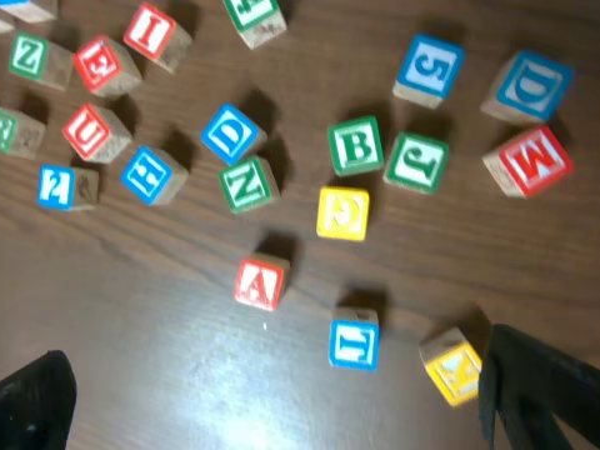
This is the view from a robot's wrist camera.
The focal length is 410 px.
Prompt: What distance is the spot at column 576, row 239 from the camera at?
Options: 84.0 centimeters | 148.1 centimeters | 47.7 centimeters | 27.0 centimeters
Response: 27.0 centimeters

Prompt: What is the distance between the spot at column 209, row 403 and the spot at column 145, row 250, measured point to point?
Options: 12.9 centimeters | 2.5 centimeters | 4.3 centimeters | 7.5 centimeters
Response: 12.9 centimeters

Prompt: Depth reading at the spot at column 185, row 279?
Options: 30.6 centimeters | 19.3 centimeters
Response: 30.6 centimeters

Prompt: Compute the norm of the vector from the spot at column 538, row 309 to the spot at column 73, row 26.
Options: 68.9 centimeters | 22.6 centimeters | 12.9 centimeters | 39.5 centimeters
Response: 39.5 centimeters

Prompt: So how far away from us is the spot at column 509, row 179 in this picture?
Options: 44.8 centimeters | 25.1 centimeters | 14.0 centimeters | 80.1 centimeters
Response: 25.1 centimeters

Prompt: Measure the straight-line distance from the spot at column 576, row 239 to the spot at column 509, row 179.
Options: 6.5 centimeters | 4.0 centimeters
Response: 6.5 centimeters

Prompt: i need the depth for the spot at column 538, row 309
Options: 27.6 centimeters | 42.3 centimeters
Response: 27.6 centimeters

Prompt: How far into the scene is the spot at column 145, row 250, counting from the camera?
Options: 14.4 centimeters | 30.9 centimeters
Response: 30.9 centimeters

